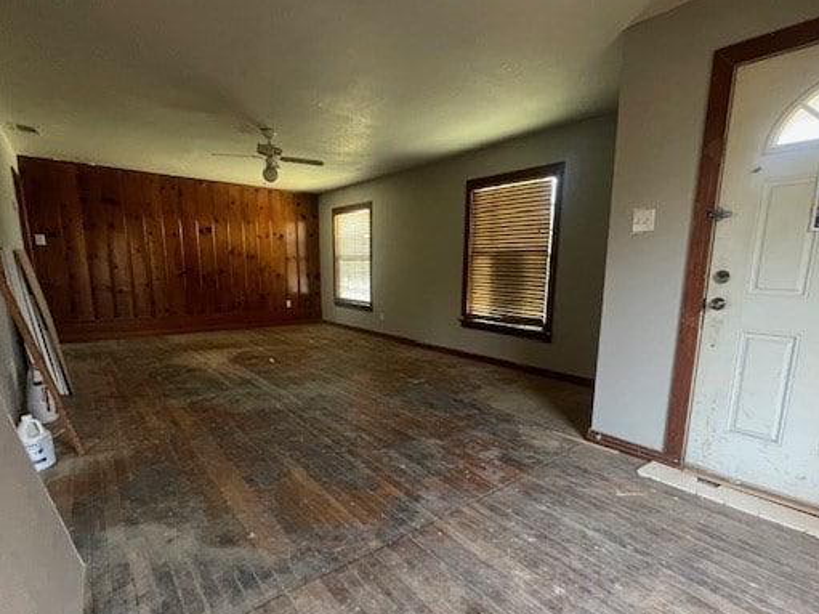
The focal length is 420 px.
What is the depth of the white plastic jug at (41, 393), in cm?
287.9
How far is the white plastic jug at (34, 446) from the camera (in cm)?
224.1
